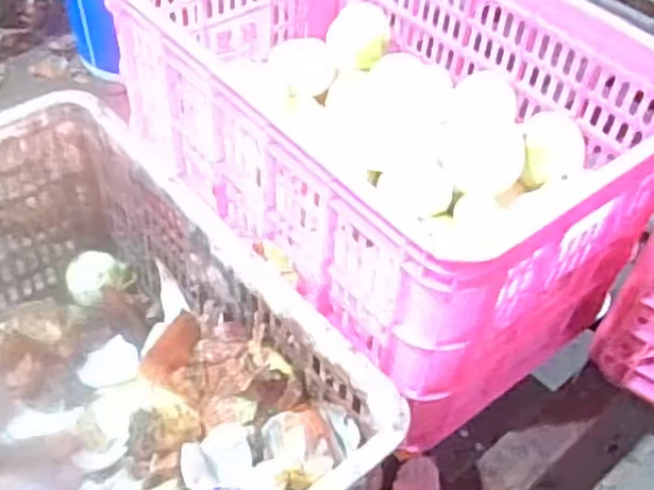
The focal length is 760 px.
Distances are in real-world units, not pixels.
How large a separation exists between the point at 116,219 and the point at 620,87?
0.561 m

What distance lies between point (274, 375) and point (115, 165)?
1.005ft

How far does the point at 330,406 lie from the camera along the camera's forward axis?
0.661 m

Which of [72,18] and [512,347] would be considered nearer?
[512,347]

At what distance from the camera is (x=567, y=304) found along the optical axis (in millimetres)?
770

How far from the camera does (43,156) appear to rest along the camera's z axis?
828 millimetres

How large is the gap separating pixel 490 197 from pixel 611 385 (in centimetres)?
24.2

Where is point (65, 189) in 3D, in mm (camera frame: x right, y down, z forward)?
(-306, -64, 875)

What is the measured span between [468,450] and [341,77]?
0.482m

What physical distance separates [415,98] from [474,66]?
0.258 feet

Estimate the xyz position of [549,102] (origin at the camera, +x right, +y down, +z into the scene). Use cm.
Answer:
(23.4, -15.0, 82.4)

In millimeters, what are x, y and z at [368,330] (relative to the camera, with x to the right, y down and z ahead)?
(35, 75, 663)

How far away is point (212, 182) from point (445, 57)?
13.05 inches

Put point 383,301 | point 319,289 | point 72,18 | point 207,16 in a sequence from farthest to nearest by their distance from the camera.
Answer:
point 72,18, point 207,16, point 319,289, point 383,301

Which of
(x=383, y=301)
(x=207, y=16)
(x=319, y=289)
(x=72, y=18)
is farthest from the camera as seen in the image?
(x=72, y=18)

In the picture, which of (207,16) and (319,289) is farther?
(207,16)

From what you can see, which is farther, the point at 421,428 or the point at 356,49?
the point at 356,49

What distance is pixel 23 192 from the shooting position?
837 mm

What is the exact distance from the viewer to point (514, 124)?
33.49 inches

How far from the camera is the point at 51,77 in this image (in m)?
1.303

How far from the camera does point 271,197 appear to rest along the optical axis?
2.249 feet

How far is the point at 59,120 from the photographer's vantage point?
31.97 inches

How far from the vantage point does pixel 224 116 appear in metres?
0.679
